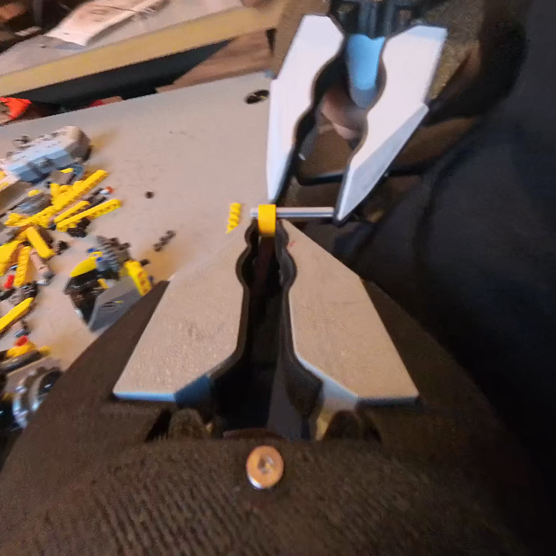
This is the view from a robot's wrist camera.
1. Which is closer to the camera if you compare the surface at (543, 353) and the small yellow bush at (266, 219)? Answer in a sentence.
In this photo, of the surface at (543, 353) and the small yellow bush at (266, 219), the one closer to the camera is the surface at (543, 353).
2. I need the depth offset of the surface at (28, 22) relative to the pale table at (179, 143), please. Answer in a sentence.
The surface at (28, 22) sits deeper in the scene than the pale table at (179, 143), by 26.5 cm.
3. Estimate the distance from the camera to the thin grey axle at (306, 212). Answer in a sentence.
From the lens, the thin grey axle at (306, 212) is about 14.4 cm away.
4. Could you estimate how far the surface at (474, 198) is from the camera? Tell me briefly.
The surface at (474, 198) is at a depth of 13.7 cm.
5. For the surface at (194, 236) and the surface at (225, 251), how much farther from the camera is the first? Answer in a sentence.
The range offset of the surface at (194, 236) beyond the surface at (225, 251) is 15.9 cm.
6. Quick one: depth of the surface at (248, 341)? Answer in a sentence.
The surface at (248, 341) lies at roughly 8.3 cm from the camera.
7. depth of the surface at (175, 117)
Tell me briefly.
The surface at (175, 117) sits 41.5 cm from the camera.
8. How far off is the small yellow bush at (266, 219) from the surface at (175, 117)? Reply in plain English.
Straight-line distance, the surface at (175, 117) to the small yellow bush at (266, 219): 36.9 cm.
